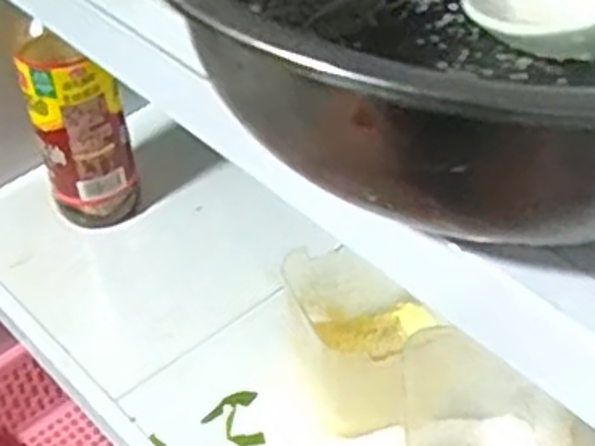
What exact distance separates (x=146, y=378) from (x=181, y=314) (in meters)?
0.06

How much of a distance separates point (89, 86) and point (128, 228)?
0.419 feet

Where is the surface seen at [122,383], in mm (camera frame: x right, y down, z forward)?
(-110, 101, 578)

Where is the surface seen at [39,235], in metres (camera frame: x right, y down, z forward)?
(-0.189, 0.009, 0.676)

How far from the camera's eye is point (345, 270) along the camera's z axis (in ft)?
1.87

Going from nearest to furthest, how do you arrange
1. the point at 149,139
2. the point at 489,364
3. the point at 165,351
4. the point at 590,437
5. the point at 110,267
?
the point at 590,437 < the point at 489,364 < the point at 165,351 < the point at 110,267 < the point at 149,139

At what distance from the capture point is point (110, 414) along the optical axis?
0.56 m

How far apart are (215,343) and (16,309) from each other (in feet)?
0.46

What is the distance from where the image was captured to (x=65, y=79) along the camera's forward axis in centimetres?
59.0

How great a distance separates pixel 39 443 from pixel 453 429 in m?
0.45

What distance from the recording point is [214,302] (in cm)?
62.5

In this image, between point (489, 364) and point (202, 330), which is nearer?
point (489, 364)

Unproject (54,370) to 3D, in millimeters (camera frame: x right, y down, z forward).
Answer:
(-156, 95, 590)

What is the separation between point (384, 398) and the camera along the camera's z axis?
0.51 meters

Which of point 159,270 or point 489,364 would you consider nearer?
point 489,364

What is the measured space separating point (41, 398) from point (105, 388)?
285 mm

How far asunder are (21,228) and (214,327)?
0.17m

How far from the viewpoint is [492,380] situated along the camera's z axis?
53.1cm

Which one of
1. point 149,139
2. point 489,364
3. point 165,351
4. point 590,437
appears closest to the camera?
point 590,437

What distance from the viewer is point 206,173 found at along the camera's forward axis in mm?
720

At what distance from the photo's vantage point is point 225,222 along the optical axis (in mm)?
688

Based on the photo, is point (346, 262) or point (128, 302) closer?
point (346, 262)

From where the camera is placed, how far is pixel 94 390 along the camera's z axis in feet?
1.89
